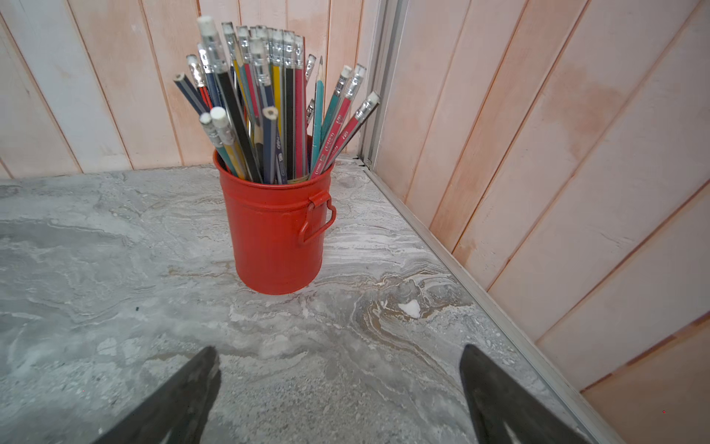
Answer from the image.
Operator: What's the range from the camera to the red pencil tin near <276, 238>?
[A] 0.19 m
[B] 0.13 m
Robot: A
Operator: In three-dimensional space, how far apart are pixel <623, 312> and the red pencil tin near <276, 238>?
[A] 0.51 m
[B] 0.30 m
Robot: B
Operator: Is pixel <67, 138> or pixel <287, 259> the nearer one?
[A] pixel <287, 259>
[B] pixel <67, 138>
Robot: A
